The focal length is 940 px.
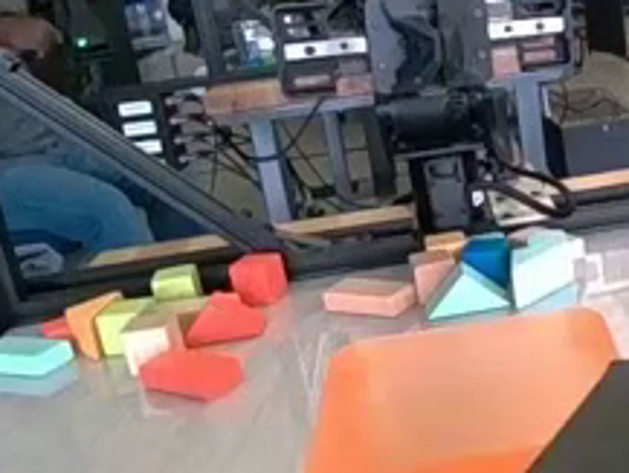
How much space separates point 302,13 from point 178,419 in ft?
0.82

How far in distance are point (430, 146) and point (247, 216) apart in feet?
0.53

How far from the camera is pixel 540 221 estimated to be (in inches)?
29.78

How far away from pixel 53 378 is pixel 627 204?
17.56 inches

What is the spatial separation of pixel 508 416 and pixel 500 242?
23.6 centimetres

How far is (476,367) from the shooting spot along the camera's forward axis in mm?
444

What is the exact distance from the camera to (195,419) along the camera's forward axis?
567 mm

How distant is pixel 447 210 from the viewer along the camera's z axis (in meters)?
0.75

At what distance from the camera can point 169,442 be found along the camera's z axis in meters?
0.55

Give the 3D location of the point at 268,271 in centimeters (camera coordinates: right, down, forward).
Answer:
(-3.0, 2.6, 74.7)

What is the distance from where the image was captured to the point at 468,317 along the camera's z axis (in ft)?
2.05

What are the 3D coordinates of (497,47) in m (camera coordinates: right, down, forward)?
(0.117, -0.121, 0.597)

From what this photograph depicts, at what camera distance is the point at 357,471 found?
0.44m

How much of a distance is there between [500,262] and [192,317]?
0.22 metres

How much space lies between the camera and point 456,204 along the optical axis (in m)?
0.75

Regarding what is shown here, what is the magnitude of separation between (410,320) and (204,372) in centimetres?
13.6

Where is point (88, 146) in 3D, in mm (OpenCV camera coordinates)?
(-163, -68, 780)

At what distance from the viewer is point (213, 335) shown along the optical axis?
681 millimetres
